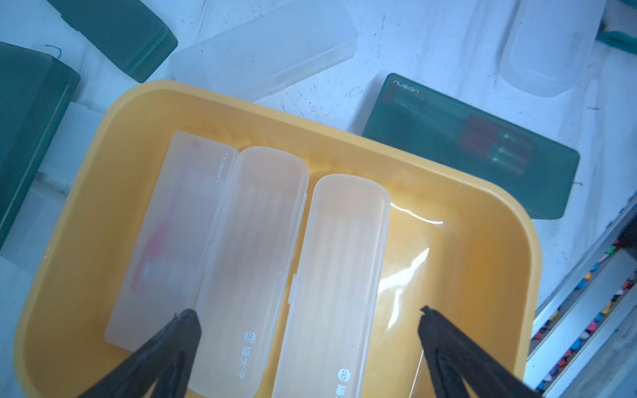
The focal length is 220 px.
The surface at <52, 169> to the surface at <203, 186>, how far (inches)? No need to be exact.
7
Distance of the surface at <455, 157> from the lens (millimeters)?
219
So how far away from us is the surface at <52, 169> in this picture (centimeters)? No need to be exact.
24
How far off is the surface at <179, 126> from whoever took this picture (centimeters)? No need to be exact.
22
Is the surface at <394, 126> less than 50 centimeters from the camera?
Yep
